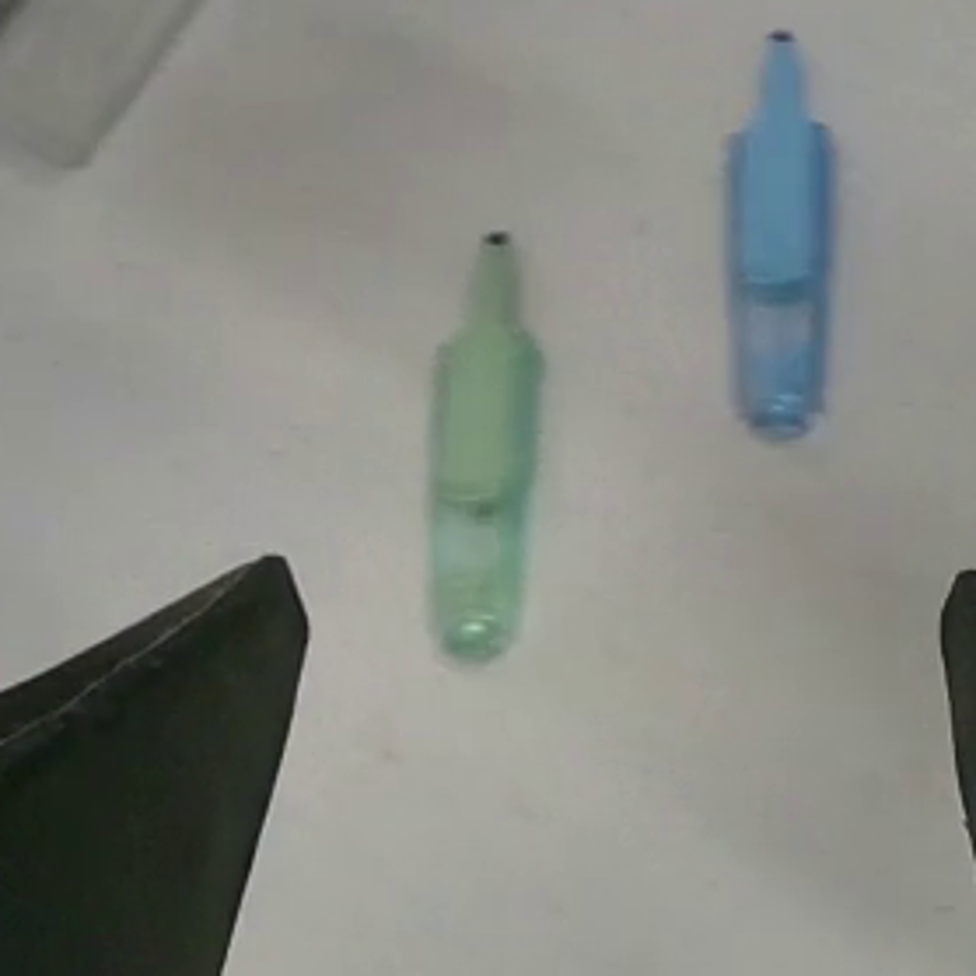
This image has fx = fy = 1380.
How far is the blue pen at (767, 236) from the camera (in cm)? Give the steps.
Actual size ≈ 2.5 cm
Opposite edges: (729, 236), (830, 236)
Size in the image = 830 - 729 = 101 px
Distance from the camera = focal length * actual size / size in the image = 1380 * 2.5 / 101 = 34.2 cm
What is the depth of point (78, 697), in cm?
10.4
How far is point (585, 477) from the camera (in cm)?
34.7
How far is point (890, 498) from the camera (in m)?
0.32
